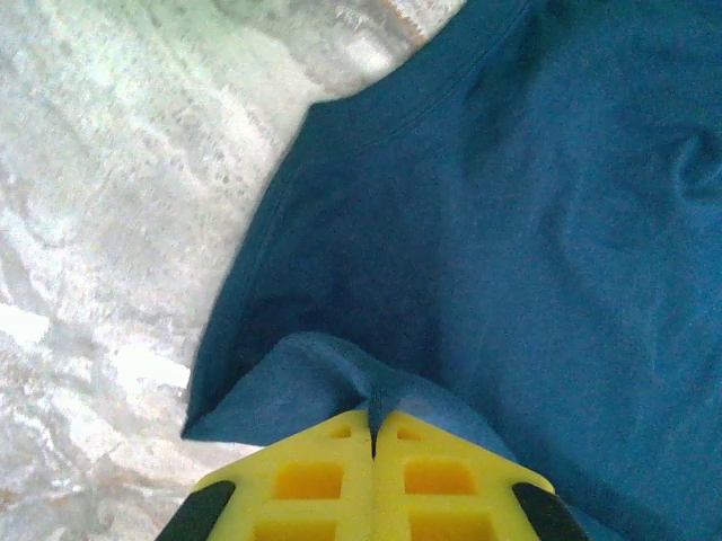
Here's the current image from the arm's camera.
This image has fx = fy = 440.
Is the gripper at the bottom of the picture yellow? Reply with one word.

Yes

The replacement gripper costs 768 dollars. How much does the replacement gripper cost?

The replacement gripper costs 768 dollars.

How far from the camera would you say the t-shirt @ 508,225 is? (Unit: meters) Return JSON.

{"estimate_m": 0.242}

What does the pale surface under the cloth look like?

It is whitish and mottled, with brownish patches and some bright shiny spots.

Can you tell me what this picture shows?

A yellow gripper is at the edge of a dark blue garment that lies on a pale, mottled surface.

